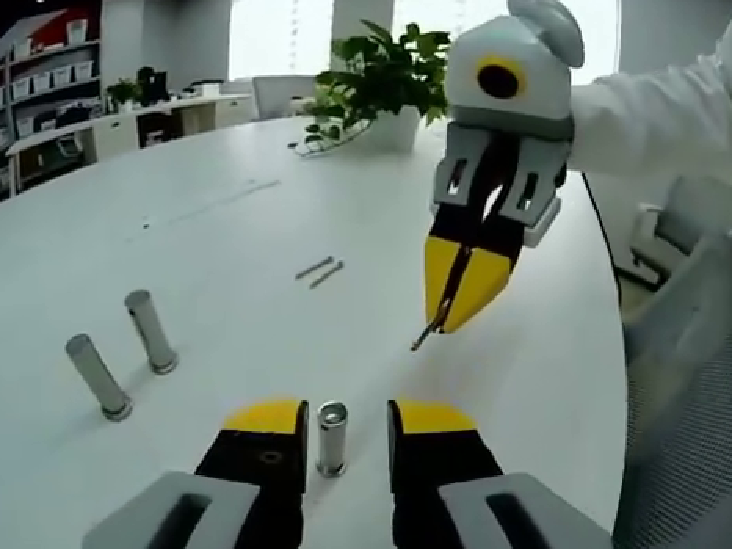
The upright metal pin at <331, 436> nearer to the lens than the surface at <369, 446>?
Yes.
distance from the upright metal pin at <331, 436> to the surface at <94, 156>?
My estimate is 307.0 centimetres.
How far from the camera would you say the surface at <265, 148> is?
Looks like 78.3 centimetres.
